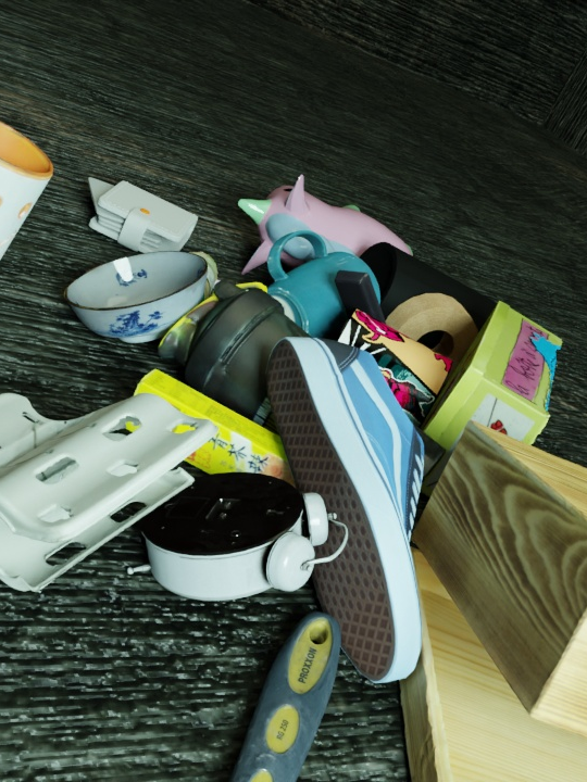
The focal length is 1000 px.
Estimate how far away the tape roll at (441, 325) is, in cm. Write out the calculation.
Edge pixels: (397, 305), (470, 345)
Physical size: about 8.2 cm
Size in the image = sqrt((470 - 397)^2 + (345 - 305)^2) = 83 px
Depth = focal length * physical size / size in the image = 1000 * 8.2 / 83 = 98.8 cm
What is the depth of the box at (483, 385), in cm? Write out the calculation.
Edge pixels: (518, 311), (430, 450)
Physical size: about 14.4 cm
Size in the image = sqrt((518 - 430)^2 + (450 - 311)^2) = 165 px
Depth = focal length * physical size / size in the image = 1000 * 14.4 / 165 = 87.3 cm
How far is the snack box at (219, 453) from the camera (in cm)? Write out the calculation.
Edge pixels: (133, 394), (293, 481)
Physical size: about 12.8 cm
Size in the image = sqrt((293 - 133)^2 + (481 - 394)^2) = 182 px
Depth = focal length * physical size / size in the image = 1000 * 12.8 / 182 = 70.3 cm
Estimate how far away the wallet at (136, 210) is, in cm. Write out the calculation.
Edge pixels: (88, 183), (192, 234)
Physical size: about 11.5 cm
Size in the image = sqrt((192 - 88)^2 + (234 - 183)^2) = 116 px
Depth = focal length * physical size / size in the image = 1000 * 11.5 / 116 = 99.1 cm
